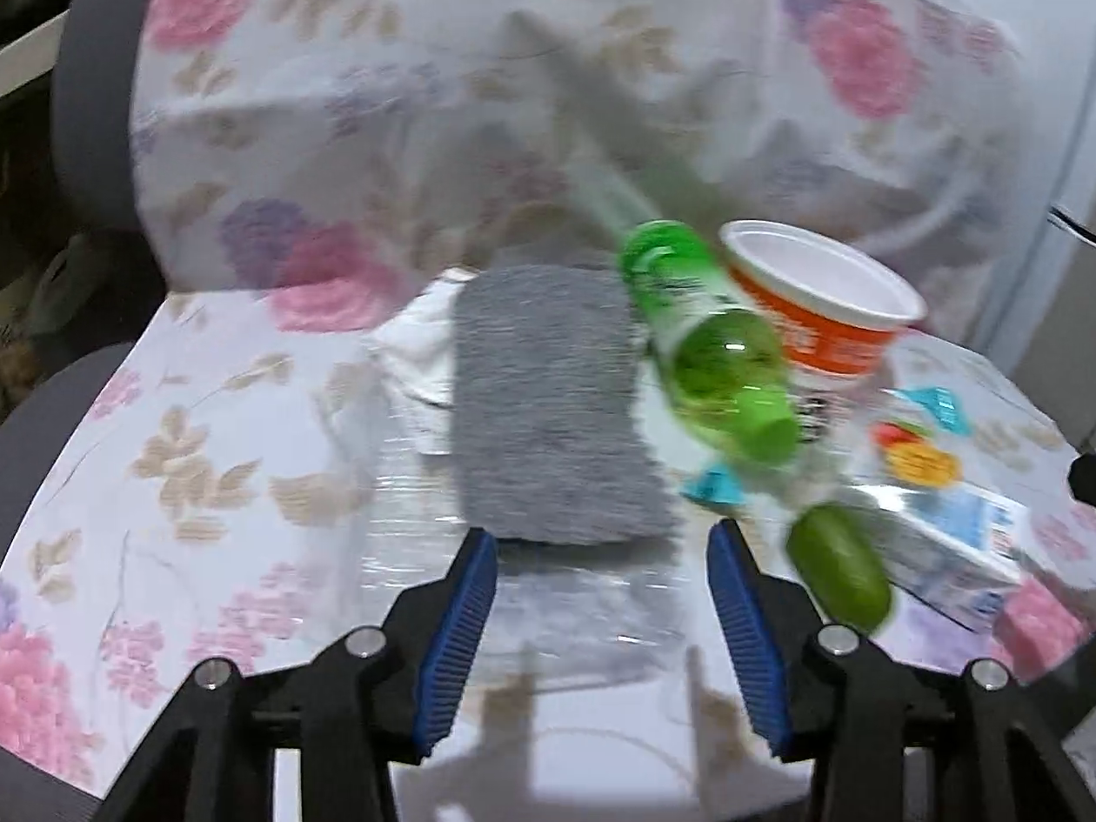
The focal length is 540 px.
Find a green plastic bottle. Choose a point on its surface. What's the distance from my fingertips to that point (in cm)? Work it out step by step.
Where the fingertips would meet: pixel (599, 549), depth: about 13.1 cm
Green plastic bottle: pixel (720, 359), depth: about 25.8 cm
Forward = object depth - fingertip depth = 25.8 - 13.1 = 12.7 cm
Right of the fingertips: about 5.9 cm
Down from the fingertips: about -6.0 cm
Total distance = sqrt(forward^2 + right^2 + down^2) = sqrt(12.7^2 + 5.9^2 + (-6.0)^2) = 15.2 cm
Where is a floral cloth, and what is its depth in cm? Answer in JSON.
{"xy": [401, 69], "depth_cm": 25.9}
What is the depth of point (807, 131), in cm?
33.9
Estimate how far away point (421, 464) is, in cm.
23.9
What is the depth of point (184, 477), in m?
0.215
